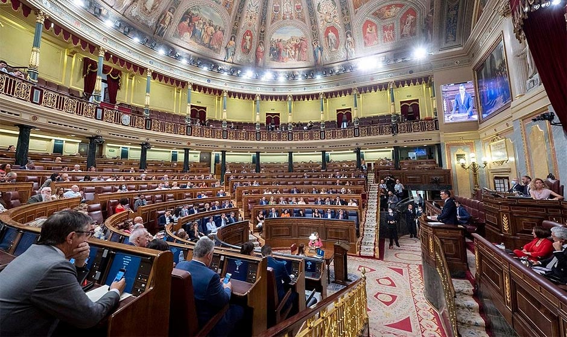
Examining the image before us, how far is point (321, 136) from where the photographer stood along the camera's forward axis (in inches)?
645

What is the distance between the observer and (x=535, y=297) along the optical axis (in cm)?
222

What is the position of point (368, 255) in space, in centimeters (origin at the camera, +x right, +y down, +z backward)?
(259, 266, -724)

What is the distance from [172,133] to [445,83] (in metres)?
15.4

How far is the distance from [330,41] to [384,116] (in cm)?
674

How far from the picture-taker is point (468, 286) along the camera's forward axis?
12.9 feet

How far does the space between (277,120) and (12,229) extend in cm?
1783

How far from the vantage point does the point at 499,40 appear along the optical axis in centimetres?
870

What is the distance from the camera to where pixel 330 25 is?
16906 mm

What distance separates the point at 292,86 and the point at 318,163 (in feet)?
20.3

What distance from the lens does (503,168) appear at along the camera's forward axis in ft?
29.5

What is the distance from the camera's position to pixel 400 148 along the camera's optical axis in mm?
16297

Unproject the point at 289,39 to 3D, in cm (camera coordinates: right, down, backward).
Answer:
(43, -966, -1777)

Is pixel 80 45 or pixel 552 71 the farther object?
pixel 80 45

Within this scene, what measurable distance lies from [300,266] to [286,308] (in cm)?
60

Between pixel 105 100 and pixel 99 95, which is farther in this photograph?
pixel 105 100

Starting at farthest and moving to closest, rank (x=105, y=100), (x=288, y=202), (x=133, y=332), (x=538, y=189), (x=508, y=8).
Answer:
(x=105, y=100), (x=288, y=202), (x=508, y=8), (x=538, y=189), (x=133, y=332)

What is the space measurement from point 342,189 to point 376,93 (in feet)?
36.2

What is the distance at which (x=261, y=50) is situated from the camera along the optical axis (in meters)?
17.7

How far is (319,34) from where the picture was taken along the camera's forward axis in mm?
17266

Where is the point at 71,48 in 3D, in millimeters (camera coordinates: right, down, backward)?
(-10473, -5944, -11695)

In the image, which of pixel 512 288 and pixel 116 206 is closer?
pixel 512 288

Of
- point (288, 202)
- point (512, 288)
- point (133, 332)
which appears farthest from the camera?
point (288, 202)
